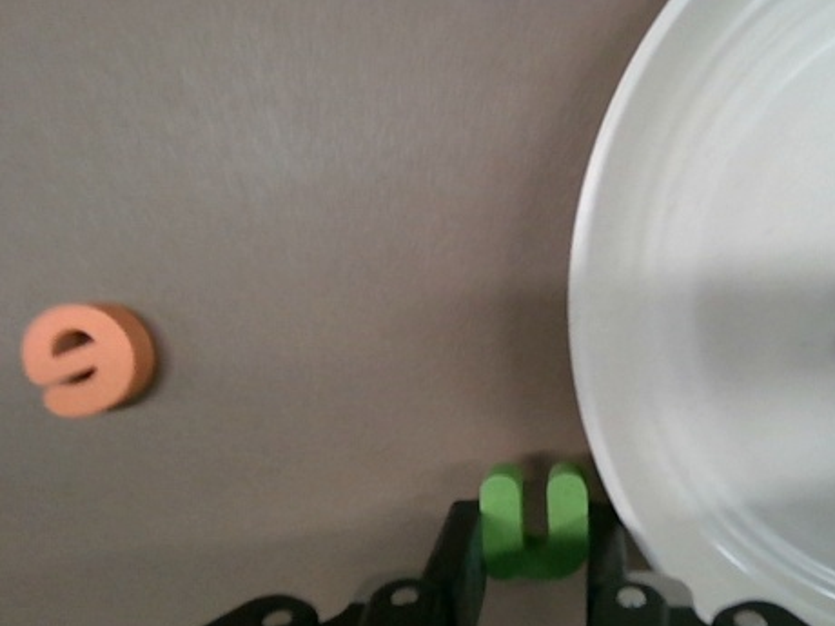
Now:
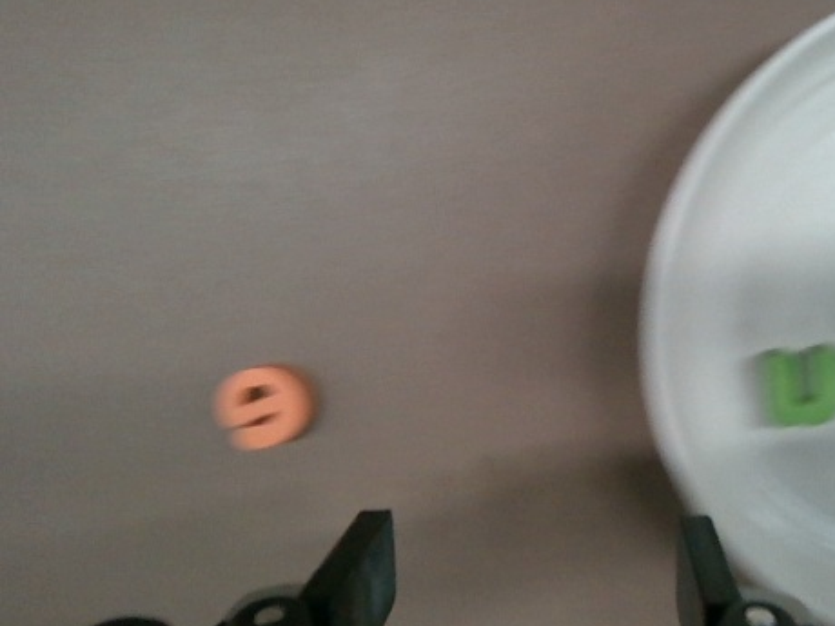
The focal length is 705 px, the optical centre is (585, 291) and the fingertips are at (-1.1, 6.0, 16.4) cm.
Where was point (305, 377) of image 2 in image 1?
[141, 325]
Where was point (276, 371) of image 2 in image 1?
[104, 313]
